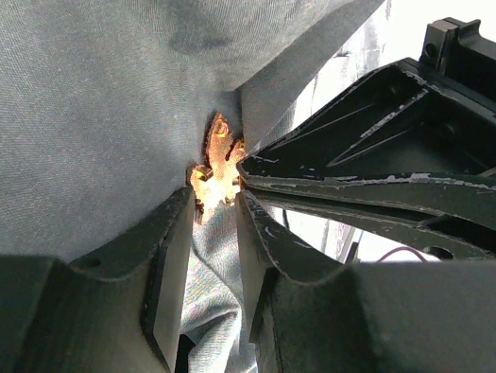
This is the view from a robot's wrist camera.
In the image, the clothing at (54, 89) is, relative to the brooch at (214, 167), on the left.
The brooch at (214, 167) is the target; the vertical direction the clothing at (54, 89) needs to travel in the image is down.
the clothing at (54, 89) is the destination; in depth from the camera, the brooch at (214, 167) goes closer
